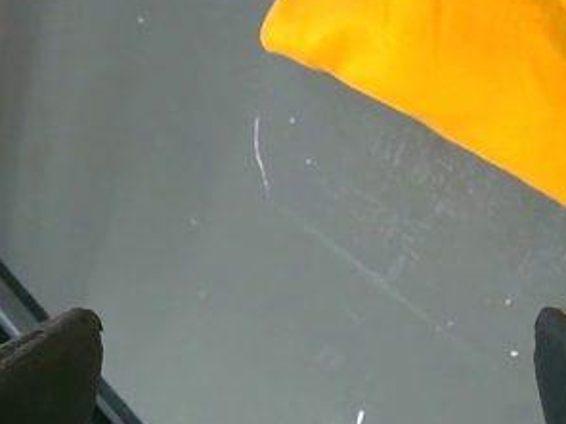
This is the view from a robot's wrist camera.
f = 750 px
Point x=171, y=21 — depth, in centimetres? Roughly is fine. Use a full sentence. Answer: The distance from the camera to point x=171, y=21 is 42 centimetres.
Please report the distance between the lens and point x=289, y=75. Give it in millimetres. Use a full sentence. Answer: From where the picture was taken, point x=289, y=75 is about 358 millimetres away.
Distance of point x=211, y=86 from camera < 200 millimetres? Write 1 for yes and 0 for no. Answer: 0
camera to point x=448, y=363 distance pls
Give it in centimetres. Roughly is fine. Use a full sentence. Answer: The distance between the lens and point x=448, y=363 is 31 centimetres.
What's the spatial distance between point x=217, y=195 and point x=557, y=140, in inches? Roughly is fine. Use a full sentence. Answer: The vector from point x=217, y=195 to point x=557, y=140 has a length of 8 inches.
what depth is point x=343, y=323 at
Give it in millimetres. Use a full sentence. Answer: The distance between the lens and point x=343, y=323 is 350 millimetres.
